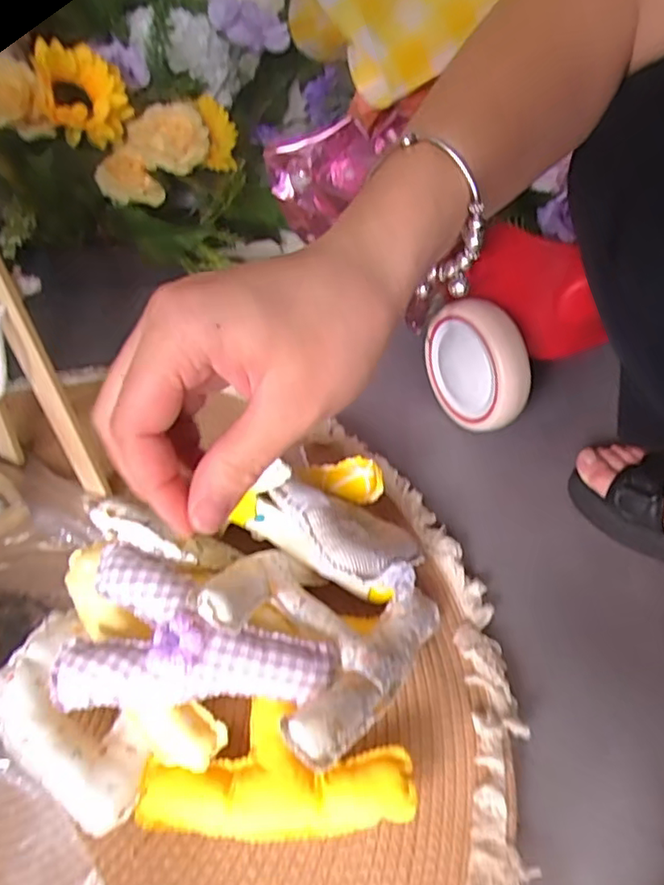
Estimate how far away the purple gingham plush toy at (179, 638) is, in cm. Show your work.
Edge pixels: (53, 664), (338, 664)
True size ≈ 21.0 cm
Size in the image = 338 - 53 = 285 px
Focal length ≈ 600 px
Depth = focal length * true size / size in the image = 600 * 21.0 / 285 = 44.2 cm
